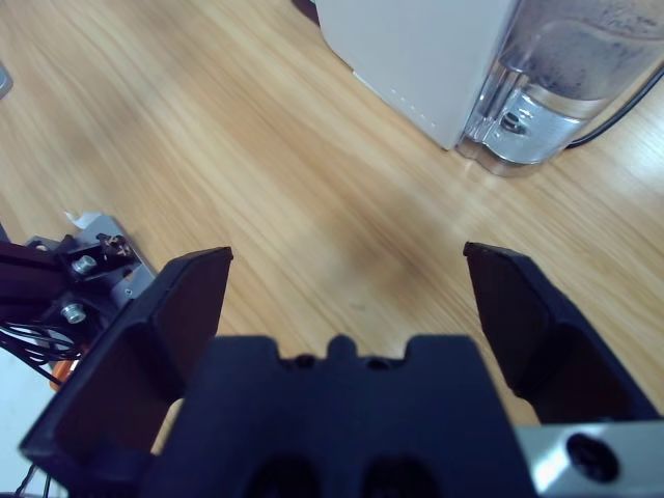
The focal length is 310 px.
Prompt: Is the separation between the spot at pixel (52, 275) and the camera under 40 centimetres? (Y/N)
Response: Y

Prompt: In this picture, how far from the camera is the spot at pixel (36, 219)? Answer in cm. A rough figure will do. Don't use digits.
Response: Thirty-one centimetres

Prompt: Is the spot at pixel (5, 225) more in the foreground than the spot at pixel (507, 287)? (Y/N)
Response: N

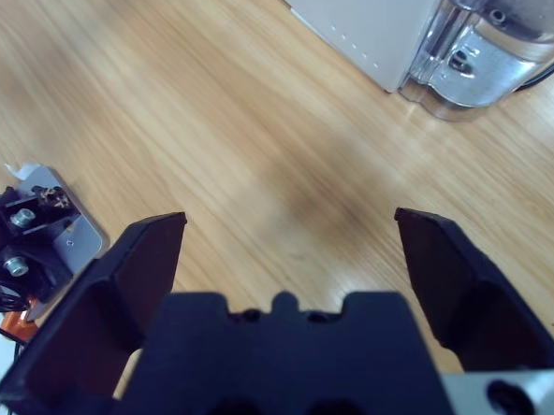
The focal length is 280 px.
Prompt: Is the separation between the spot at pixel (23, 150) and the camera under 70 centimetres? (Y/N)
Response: Y

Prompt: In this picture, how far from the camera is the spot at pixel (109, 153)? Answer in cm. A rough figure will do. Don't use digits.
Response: Twenty-seven centimetres

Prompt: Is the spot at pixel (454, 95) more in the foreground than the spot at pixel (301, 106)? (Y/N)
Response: Y

